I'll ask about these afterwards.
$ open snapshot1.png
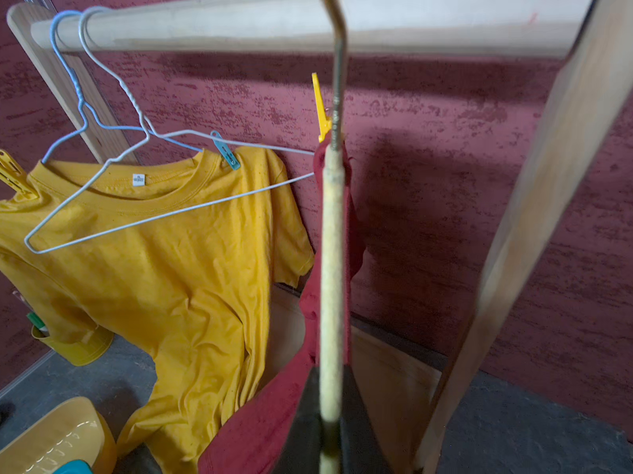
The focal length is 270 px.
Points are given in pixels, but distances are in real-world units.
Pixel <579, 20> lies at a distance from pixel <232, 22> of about 17 centimeters.
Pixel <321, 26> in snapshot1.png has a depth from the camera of 13 centimeters.
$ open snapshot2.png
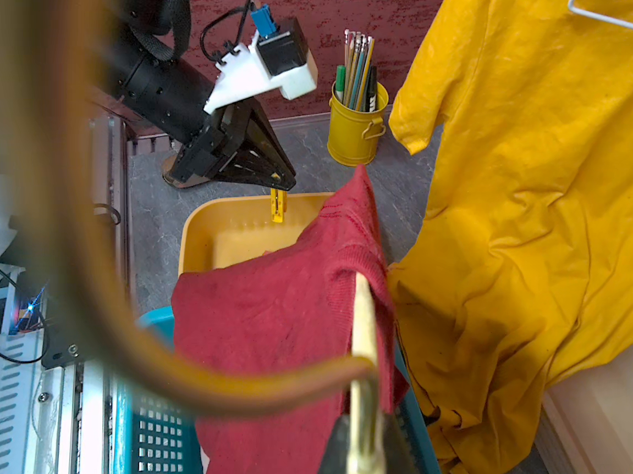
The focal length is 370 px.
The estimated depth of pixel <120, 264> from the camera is 55 centimeters.
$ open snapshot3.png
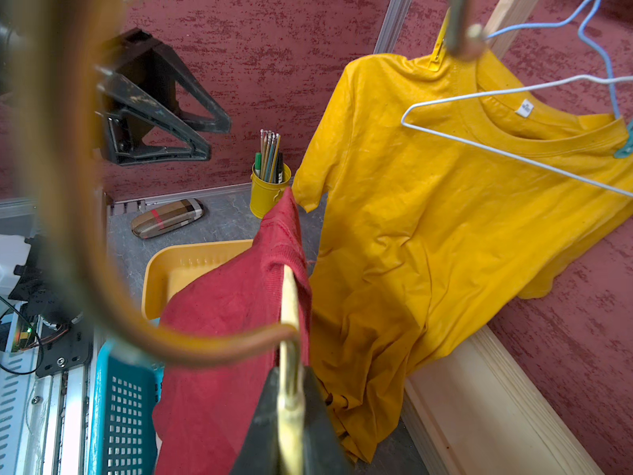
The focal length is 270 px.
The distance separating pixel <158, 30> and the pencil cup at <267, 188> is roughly 35 centimeters.
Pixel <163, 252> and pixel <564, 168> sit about 62 centimeters from each other.
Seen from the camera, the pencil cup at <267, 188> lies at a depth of 61 centimeters.
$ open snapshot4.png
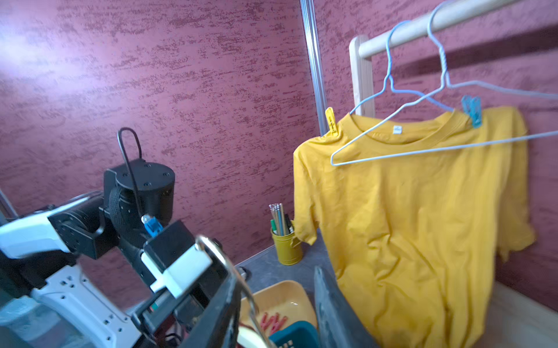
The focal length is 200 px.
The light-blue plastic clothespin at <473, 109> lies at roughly 34 centimeters from the camera.
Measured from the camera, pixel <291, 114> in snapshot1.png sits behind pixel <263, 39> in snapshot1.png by 24 centimeters.
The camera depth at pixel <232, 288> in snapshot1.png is 52 centimeters.
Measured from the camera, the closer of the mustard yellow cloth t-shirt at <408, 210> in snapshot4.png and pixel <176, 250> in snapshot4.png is pixel <176, 250> in snapshot4.png.
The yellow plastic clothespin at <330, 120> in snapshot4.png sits 40 centimeters from the camera.
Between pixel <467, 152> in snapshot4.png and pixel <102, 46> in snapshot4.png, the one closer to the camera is pixel <467, 152> in snapshot4.png.
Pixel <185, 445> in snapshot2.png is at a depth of 42 centimeters.
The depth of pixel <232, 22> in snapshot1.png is 16 centimeters.
